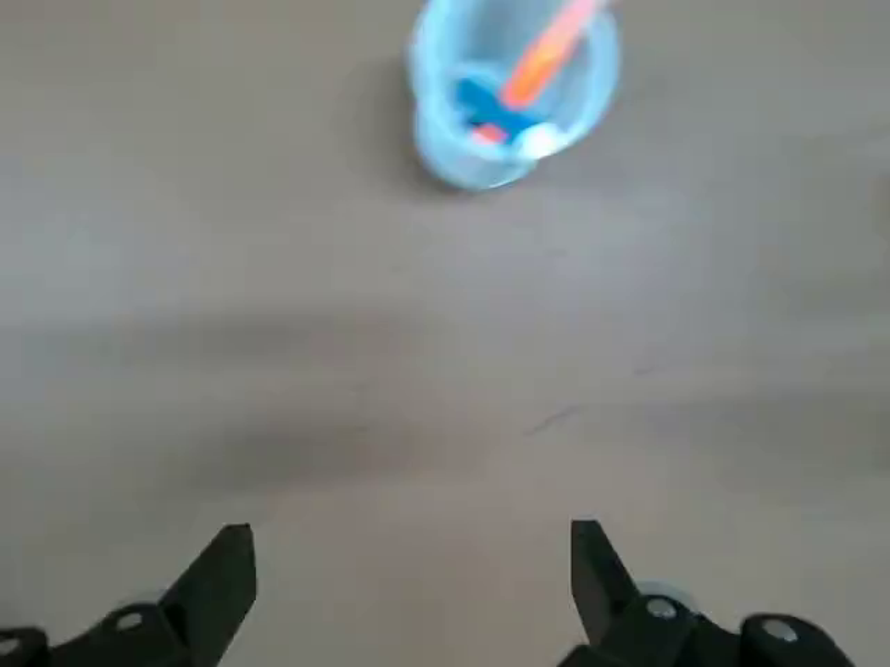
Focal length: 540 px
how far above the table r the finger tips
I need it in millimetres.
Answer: 206
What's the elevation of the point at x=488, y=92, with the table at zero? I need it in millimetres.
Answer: 66
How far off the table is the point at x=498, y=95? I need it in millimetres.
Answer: 71
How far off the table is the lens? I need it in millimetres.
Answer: 356
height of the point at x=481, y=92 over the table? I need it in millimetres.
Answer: 65
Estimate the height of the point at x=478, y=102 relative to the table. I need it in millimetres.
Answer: 66
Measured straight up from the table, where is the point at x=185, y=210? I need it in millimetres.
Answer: 0
